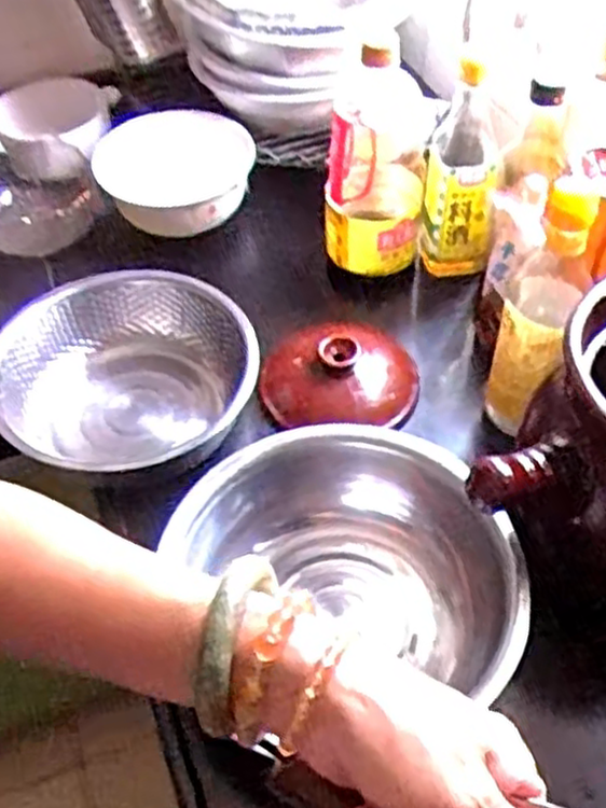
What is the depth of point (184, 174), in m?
0.87
